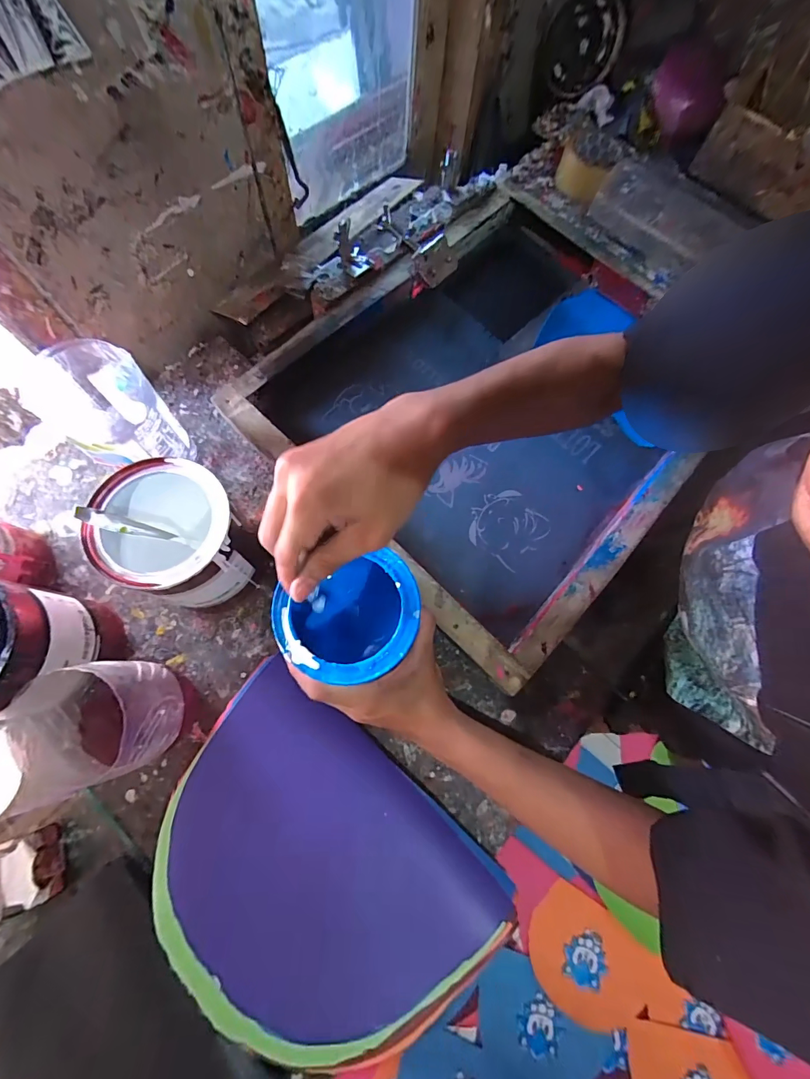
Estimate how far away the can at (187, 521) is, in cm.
38.9
